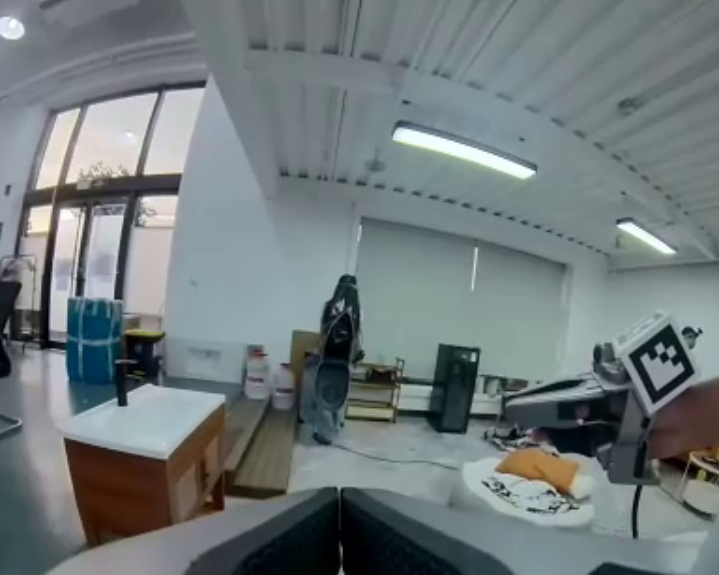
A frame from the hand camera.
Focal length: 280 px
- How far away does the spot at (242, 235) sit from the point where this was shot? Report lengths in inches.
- 133.8 inches.
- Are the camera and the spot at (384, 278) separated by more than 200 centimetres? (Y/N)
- Y.
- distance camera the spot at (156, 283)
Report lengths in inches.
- 135.0 inches.
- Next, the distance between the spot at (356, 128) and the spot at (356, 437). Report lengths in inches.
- 116.0 inches.
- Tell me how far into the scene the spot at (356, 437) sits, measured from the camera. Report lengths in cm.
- 259.1 centimetres.
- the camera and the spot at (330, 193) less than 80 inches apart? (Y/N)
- N.
